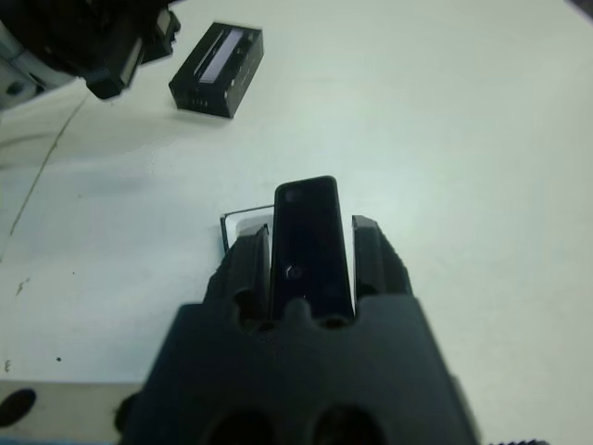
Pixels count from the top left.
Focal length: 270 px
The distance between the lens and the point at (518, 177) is 9.6 inches.
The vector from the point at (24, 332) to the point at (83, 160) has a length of 5.4 inches.
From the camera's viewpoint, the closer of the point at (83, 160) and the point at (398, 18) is the point at (83, 160).
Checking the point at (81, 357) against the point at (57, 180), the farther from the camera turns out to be the point at (57, 180).
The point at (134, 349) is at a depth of 6.5 inches.
